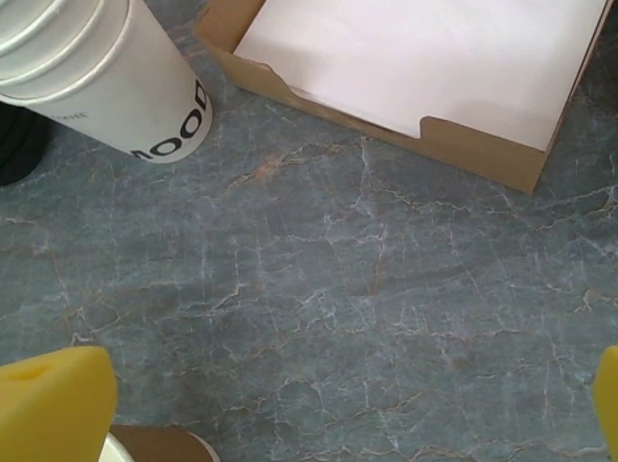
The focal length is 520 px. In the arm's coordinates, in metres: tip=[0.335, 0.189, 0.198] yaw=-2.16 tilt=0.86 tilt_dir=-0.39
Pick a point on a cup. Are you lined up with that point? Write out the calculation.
Cup: at (17, 5)
Where the gripper would land if lowered straight down: (435, 378)
Offset right in the image ≈ -0.132 m
Offset up in the image ≈ 0.127 m
Image right, in the arm's axes = (cos(yaw), sin(yaw)) = (cos(-2.16), sin(-2.16)) = (-0.556, -0.831)
Image up, in the arm's axes = (-sin(yaw), cos(yaw)) = (0.831, -0.556)
Move = offset right × image right + offset up × image up = -0.132 × (-0.556, -0.831) + 0.127 × (0.831, -0.556) = (0.179, 0.039) m
New position = tip + move = (0.335, 0.189) + (0.179, 0.039) = (0.514, 0.228) m
Length of the move = √(0.179² + 0.039²) = 0.183 m
Lined up (within 0.02 m)? 0.183 ≥ 0.02, so no
